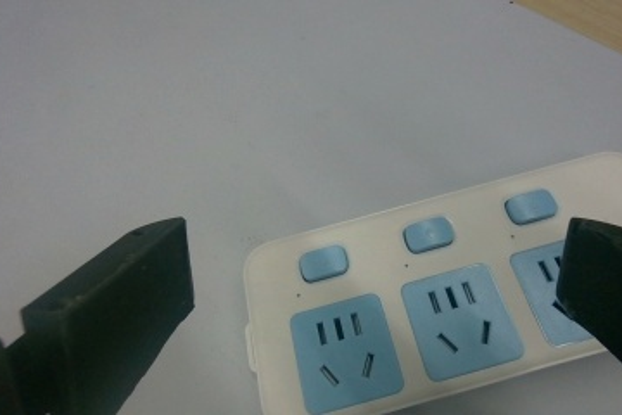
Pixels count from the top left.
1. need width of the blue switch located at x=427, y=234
Approx. 11 mm.
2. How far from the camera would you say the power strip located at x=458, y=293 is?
Approx. 135 mm.
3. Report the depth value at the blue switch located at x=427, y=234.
Approx. 144 mm.
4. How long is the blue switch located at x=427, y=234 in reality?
Approx. 19 mm.
